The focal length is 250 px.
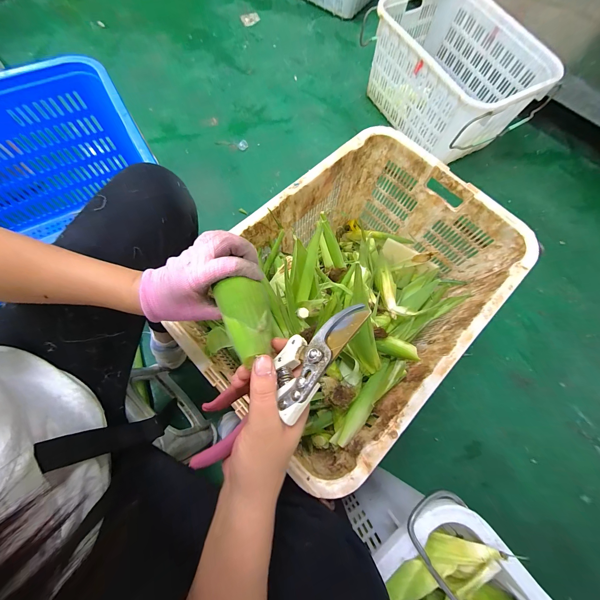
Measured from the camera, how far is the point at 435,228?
70.0 cm

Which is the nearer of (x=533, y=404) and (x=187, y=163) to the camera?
(x=533, y=404)

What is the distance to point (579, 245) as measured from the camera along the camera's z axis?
3.252 ft

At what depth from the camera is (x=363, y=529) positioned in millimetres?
477

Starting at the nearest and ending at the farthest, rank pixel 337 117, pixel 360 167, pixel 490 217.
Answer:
pixel 490 217 → pixel 360 167 → pixel 337 117

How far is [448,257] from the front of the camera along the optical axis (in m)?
0.722

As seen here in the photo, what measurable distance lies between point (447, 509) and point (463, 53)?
158.0 cm

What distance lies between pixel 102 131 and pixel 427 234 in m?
1.032

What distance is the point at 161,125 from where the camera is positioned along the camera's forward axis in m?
1.068

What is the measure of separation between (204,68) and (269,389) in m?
1.630

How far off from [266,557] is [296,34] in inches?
74.48

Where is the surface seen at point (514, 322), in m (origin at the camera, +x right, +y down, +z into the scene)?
(0.735, 0.076, 0.872)

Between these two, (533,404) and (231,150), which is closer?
(533,404)

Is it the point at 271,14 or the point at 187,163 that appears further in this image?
the point at 271,14

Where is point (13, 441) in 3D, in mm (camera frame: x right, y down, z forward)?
(-206, 102, 183)

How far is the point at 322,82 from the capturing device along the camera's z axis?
120.8 centimetres

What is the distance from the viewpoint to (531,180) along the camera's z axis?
1.065 metres

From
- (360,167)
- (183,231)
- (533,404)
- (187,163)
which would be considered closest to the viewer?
(183,231)

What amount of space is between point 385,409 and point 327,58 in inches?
62.84

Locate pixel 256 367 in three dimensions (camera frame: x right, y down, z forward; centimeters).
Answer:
(-3.6, 5.6, 20.8)

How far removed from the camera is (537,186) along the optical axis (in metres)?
1.057

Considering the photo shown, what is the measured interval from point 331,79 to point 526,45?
2.442 ft

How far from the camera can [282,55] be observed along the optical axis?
1.239 m
